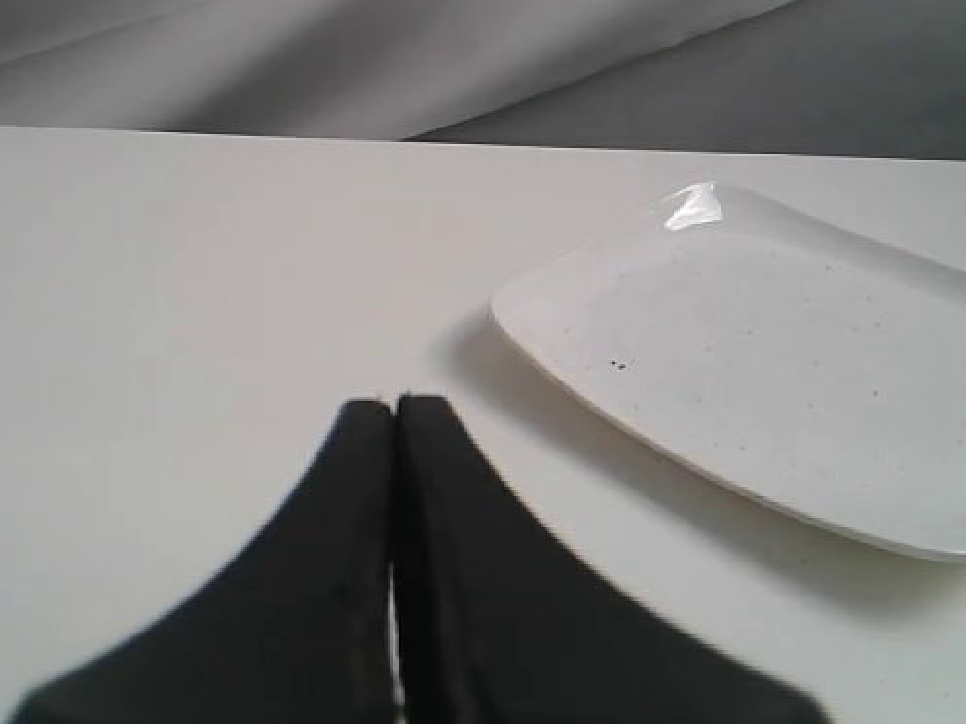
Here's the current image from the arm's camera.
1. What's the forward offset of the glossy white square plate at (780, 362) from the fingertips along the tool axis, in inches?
11.4 inches
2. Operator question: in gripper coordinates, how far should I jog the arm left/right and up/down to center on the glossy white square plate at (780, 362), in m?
right 0.176 metres, down 0.129 metres
